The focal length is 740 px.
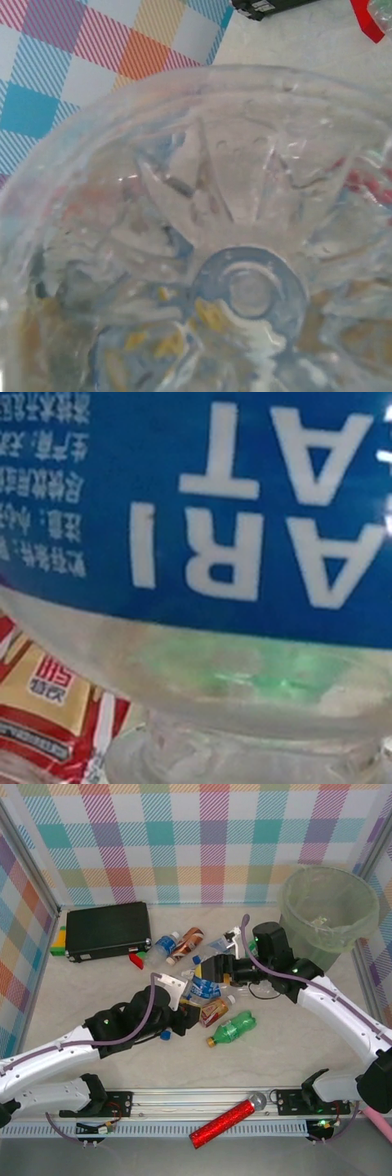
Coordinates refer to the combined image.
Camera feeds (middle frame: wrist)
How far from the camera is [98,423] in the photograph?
0.062 meters

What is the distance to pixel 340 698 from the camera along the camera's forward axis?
2.52 inches

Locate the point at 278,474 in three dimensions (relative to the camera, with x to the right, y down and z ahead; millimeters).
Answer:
(7, -9, 57)

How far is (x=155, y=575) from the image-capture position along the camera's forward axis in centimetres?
6.2

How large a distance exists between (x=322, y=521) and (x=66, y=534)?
2.3cm

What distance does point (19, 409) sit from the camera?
6.7 cm

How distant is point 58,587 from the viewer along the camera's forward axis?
0.068m

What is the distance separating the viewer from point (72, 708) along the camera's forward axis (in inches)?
9.78

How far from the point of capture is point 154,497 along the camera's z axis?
0.060m

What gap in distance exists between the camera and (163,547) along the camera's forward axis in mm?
61

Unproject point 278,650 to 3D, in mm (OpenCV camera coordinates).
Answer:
(7, 5, 61)

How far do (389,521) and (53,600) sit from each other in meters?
0.032

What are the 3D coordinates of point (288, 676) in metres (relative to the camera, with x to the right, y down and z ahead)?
(0.008, 0.008, 0.063)

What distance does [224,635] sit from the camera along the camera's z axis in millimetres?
62

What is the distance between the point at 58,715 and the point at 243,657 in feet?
0.635

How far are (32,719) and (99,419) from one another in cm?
19.6
